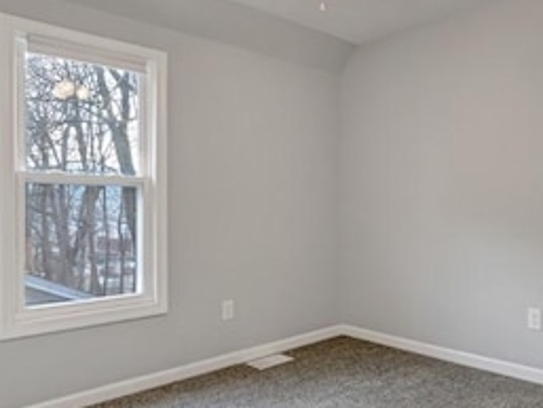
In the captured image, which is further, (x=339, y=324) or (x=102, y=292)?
(x=339, y=324)

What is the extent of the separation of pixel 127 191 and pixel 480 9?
2.51 meters

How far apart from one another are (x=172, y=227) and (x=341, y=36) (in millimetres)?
1898

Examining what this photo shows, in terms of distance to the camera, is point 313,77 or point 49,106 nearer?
point 49,106

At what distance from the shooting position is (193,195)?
3.79m

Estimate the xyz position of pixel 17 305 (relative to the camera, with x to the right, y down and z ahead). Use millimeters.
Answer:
(-1253, 525, 3080)

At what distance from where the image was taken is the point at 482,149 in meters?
3.56

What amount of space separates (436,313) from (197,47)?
242 cm

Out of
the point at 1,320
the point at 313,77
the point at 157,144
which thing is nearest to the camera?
the point at 1,320

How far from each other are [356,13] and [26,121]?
6.92 feet

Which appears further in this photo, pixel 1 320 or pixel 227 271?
pixel 227 271

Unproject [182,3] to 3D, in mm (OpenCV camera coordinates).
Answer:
(-491, -1186, 3520)

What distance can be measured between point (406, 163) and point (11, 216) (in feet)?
8.27

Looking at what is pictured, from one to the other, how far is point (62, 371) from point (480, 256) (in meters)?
2.58

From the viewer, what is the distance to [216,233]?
3.90 m

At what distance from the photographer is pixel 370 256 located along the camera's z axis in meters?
4.34

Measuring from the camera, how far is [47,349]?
3171 mm

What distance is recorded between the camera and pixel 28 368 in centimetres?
310

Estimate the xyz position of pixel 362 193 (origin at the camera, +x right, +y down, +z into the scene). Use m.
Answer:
(0.75, -0.08, 4.41)

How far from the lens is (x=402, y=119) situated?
4091 millimetres

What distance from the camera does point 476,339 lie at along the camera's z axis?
3589 mm

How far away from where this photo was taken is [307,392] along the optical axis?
3.30 meters

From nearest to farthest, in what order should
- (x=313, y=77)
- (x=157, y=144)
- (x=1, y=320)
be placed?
(x=1, y=320)
(x=157, y=144)
(x=313, y=77)
